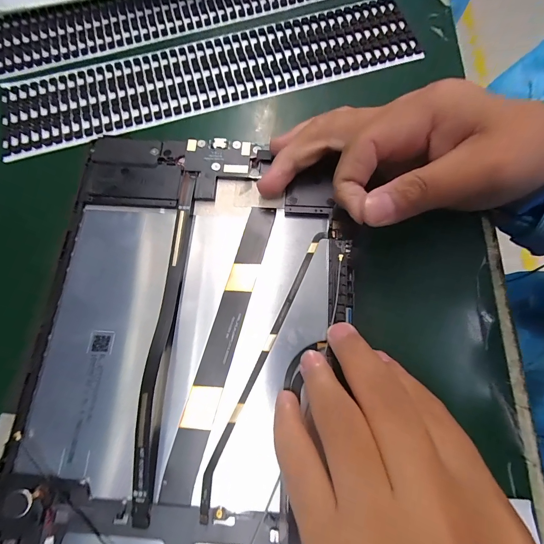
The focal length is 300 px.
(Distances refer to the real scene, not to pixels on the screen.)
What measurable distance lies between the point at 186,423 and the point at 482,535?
4.20 inches

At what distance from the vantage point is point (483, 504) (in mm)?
82

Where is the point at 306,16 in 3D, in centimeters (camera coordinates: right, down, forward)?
(2.6, -19.6, 25.3)

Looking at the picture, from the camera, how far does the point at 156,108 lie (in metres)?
0.223

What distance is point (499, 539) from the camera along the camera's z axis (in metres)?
0.076

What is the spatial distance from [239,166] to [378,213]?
0.265 ft

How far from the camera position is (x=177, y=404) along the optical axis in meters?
0.136

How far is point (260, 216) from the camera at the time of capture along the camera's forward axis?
0.165m

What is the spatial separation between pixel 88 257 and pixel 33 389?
6.7cm

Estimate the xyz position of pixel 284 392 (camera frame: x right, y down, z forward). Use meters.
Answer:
(0.005, 0.052, 0.125)

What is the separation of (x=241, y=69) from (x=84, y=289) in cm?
19.1

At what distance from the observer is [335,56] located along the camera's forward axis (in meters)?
0.238

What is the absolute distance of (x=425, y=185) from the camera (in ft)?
0.421

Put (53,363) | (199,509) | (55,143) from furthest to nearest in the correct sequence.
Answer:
(55,143)
(53,363)
(199,509)

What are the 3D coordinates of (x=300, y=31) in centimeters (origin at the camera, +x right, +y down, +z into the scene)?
(2.1, -18.0, 24.6)

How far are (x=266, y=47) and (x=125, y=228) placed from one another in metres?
0.180

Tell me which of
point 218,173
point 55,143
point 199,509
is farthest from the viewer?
point 55,143

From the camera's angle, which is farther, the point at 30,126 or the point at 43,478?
the point at 30,126

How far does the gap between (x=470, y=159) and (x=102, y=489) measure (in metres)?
0.201

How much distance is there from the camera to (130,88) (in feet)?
0.755

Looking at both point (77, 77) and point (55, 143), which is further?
point (77, 77)

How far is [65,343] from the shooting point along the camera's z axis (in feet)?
0.456

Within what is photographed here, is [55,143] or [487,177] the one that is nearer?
[487,177]
